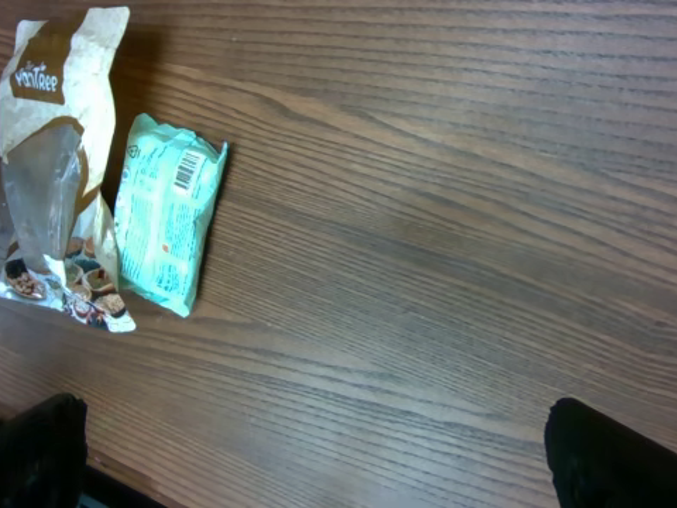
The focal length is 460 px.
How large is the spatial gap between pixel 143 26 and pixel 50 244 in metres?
0.167

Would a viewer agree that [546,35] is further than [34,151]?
No

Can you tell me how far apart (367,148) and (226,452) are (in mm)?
267

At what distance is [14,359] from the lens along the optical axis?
0.428 metres

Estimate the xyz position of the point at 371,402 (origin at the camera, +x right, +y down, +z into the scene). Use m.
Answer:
(0.023, 0.105, 0.324)

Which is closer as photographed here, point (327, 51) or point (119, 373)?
point (327, 51)

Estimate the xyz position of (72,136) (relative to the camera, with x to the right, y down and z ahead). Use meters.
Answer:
(-0.170, -0.076, 0.286)

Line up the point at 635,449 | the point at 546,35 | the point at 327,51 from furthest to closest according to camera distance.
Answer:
the point at 327,51 → the point at 546,35 → the point at 635,449

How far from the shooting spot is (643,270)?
258 mm

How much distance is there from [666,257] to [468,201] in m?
0.110

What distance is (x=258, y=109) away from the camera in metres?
0.306

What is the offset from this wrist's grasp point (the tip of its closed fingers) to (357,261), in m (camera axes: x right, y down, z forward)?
(0.015, -0.029, 0.212)

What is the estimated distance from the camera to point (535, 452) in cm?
29.6

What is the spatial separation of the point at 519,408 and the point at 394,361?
8.4 cm

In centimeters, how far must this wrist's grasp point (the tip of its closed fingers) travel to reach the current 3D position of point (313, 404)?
25.5

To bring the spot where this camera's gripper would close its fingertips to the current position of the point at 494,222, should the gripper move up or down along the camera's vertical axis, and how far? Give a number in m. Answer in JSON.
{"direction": "up", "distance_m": 0.053}

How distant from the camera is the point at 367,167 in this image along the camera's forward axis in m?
0.292

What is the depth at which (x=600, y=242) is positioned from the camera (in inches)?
10.31

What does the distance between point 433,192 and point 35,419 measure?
9.58 inches

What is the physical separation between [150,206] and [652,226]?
31.1cm

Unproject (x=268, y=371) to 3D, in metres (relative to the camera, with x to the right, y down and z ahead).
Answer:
(-0.053, 0.089, 0.344)

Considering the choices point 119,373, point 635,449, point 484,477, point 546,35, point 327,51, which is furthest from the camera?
point 119,373

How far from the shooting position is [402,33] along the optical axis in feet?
0.887

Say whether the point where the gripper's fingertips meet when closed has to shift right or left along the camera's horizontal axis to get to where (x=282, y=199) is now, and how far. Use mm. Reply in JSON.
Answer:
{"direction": "left", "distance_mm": 36}

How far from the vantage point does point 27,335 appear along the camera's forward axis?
416 millimetres

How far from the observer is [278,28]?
29.2 centimetres

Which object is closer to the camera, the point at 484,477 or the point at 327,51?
the point at 327,51
